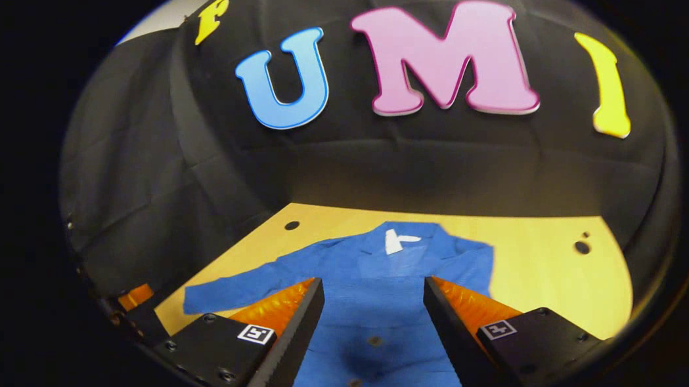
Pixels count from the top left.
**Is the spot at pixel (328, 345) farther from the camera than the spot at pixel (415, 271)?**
no

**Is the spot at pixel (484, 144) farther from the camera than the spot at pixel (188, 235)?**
no

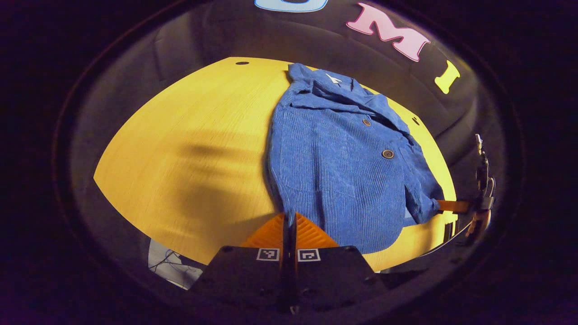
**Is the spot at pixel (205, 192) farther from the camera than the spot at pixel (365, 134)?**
no

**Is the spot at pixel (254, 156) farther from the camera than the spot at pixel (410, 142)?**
no

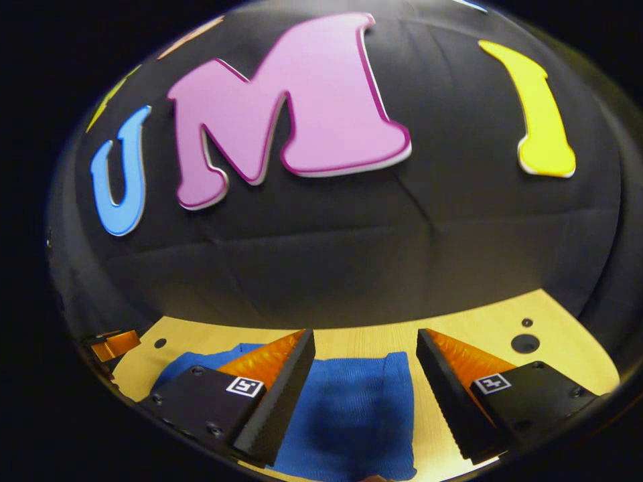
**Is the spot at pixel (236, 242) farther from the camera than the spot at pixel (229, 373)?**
yes

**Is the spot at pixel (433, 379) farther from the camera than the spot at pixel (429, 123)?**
no

